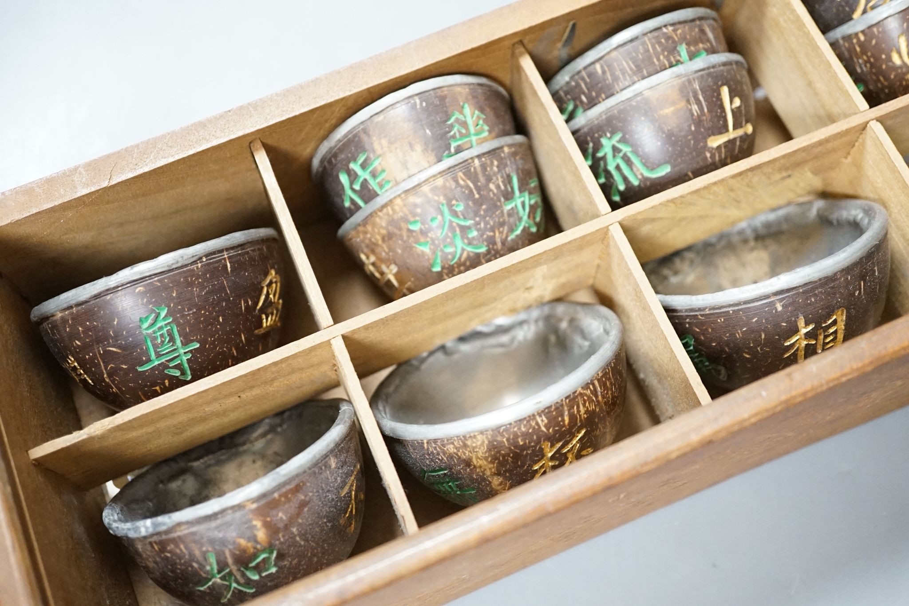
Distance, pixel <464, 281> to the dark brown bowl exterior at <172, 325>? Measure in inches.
Estimated: 3 inches.
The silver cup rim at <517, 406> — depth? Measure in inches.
11 inches, roughly.
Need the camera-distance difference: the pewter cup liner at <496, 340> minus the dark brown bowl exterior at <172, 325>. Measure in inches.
Approximately 2 inches.
